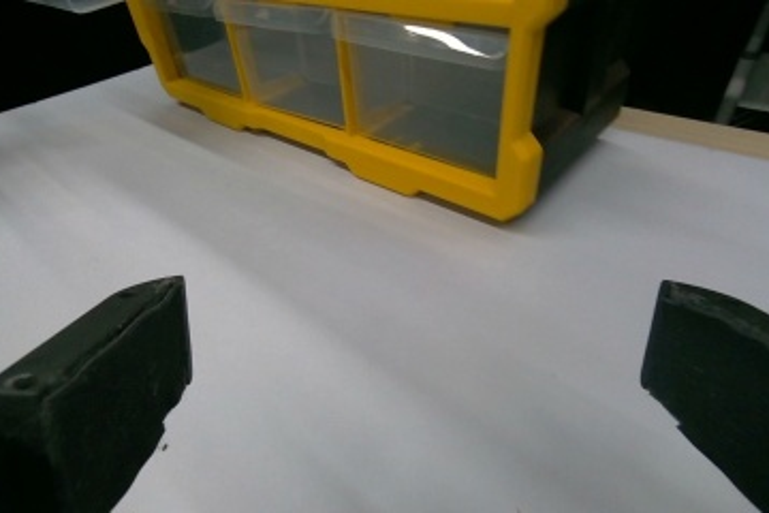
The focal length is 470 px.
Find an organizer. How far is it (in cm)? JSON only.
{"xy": [456, 95], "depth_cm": 25.7}
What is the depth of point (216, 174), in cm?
35.4
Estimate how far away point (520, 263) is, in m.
0.244
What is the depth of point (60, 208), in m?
0.337
